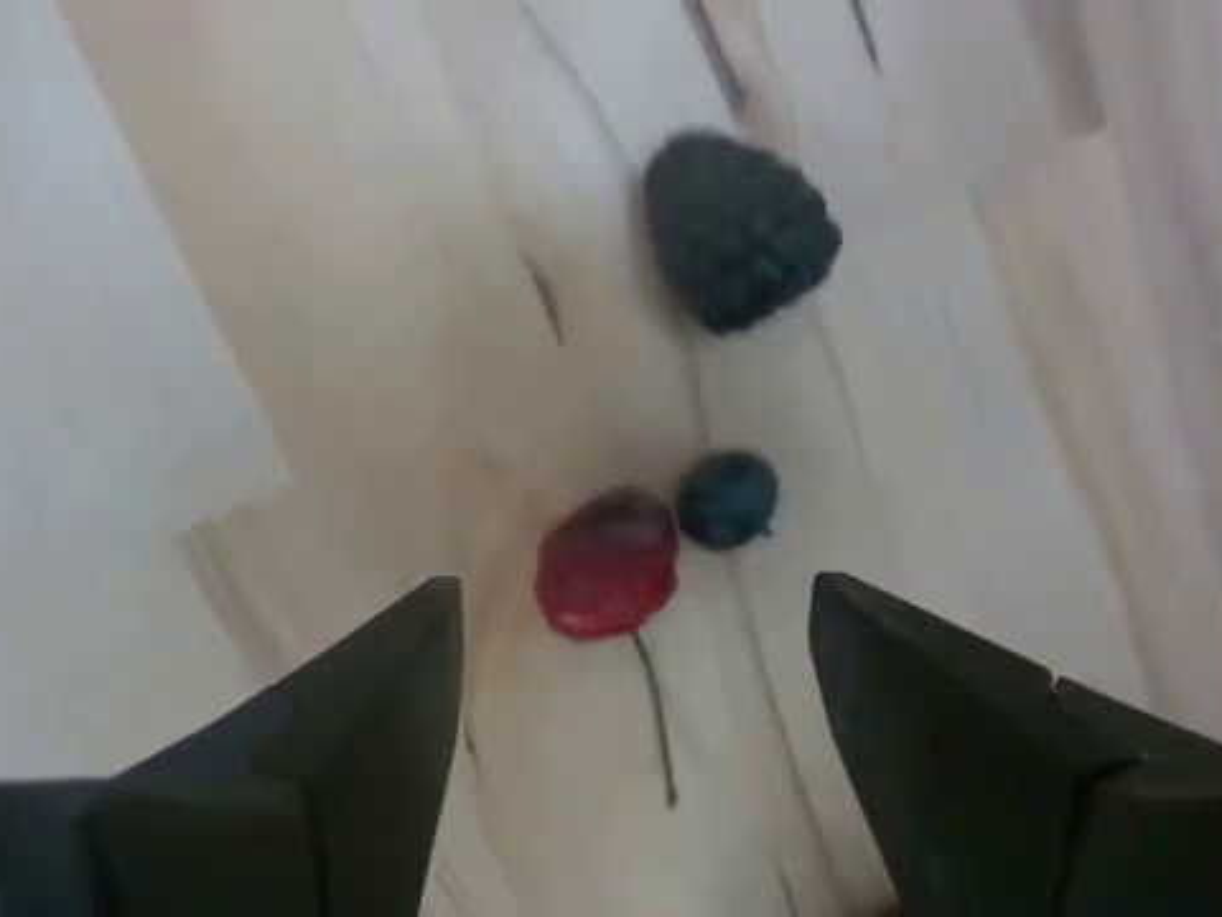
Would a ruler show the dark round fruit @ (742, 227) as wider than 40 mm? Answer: No
